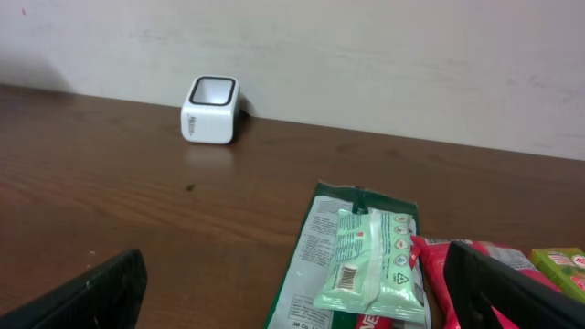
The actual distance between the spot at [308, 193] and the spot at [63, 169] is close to 355 millimeters.
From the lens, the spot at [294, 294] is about 262 millimeters away.
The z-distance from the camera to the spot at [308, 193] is 415 millimeters.
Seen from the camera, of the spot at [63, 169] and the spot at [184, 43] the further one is the spot at [184, 43].
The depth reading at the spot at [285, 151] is 517 millimeters.
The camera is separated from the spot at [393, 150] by 548 millimeters.
